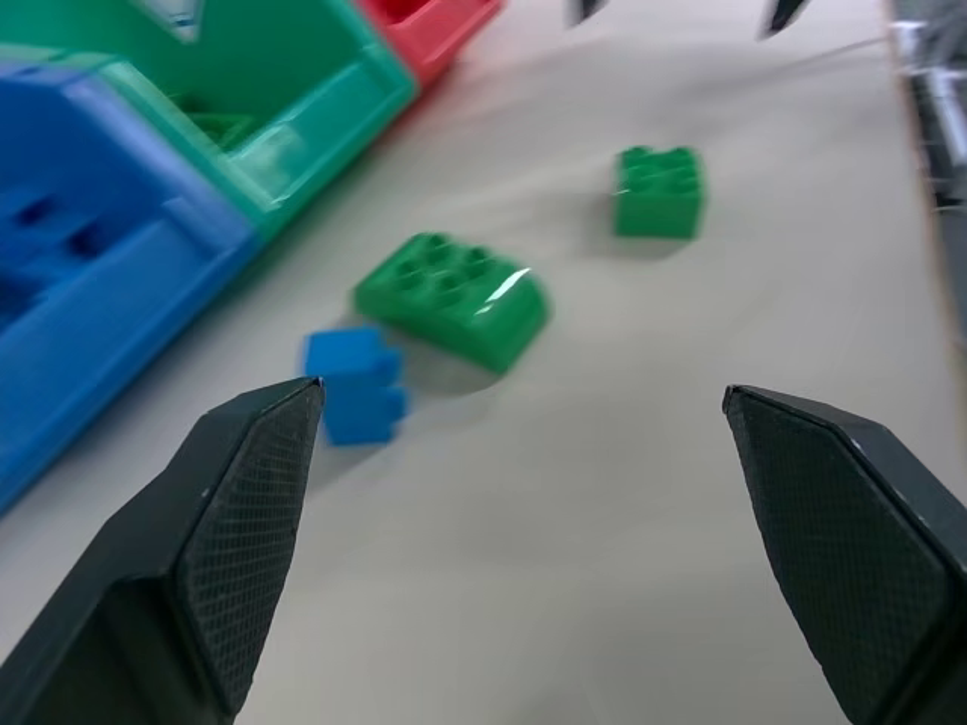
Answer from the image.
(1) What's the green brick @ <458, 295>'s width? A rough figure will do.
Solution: roughly 3 cm
